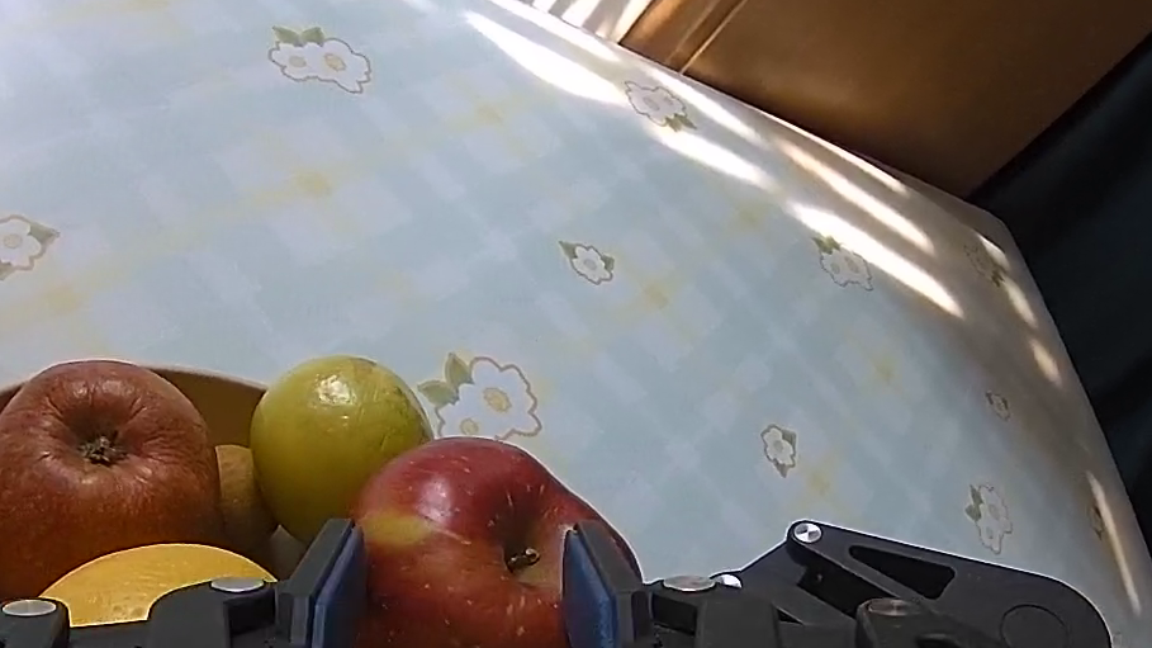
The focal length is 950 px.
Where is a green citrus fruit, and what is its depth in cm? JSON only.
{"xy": [339, 439], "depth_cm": 21.5}
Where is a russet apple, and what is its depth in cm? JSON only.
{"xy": [91, 477], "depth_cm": 17.9}
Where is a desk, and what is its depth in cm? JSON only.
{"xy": [98, 160], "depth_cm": 29.9}
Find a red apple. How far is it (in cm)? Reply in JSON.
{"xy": [465, 629], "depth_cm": 14.9}
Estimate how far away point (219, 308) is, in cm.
29.1
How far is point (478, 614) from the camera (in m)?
0.15
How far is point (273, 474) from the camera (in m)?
0.22
